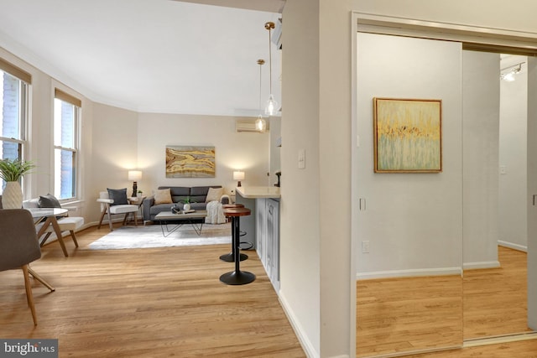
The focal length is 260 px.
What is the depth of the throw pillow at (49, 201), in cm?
348.0
